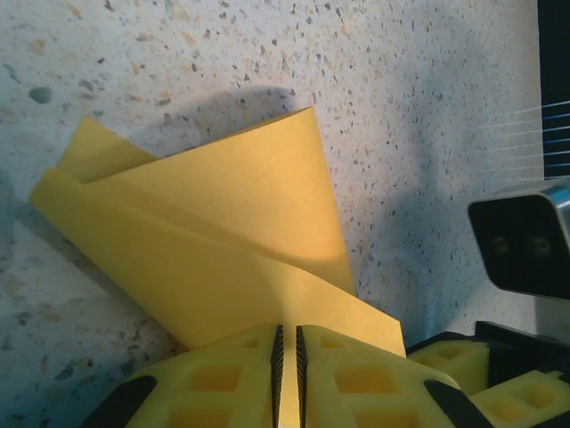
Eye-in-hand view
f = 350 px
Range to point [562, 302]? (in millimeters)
roughly 136 mm
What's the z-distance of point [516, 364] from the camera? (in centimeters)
roughly 13.7 cm
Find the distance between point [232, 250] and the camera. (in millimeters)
roughly 86 mm
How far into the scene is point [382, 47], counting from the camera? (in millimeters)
roughly 156 mm
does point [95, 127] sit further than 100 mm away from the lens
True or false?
false
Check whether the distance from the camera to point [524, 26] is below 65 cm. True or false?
true
